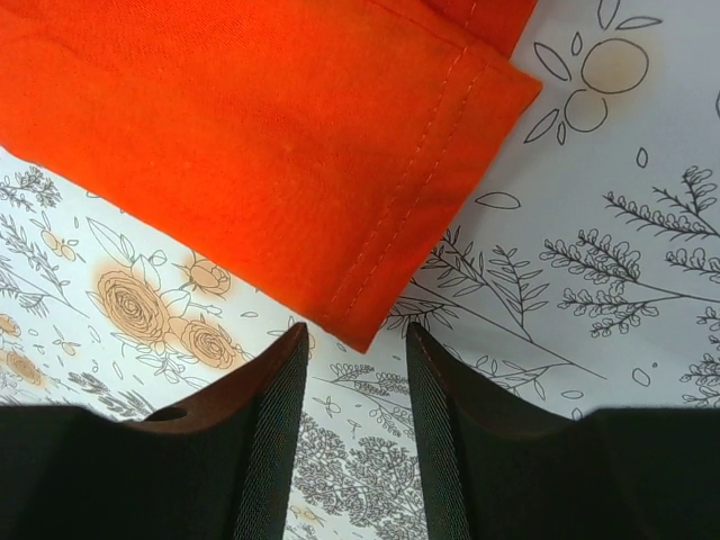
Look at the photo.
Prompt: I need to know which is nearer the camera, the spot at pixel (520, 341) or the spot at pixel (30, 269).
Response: Of the spot at pixel (520, 341) and the spot at pixel (30, 269), the one in front from the camera's view is the spot at pixel (520, 341).

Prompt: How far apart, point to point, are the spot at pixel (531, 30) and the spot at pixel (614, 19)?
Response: From the spot at pixel (531, 30) to the spot at pixel (614, 19) it is 0.016 metres.

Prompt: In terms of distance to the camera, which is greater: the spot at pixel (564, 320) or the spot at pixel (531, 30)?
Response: Between the spot at pixel (564, 320) and the spot at pixel (531, 30), the more distant from the lens is the spot at pixel (564, 320).

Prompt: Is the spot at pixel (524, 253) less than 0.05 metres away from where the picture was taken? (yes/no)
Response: No

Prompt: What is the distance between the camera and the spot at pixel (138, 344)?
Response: The spot at pixel (138, 344) sits 0.217 metres from the camera.

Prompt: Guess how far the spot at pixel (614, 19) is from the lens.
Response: The estimated depth of the spot at pixel (614, 19) from the camera is 0.091 metres.

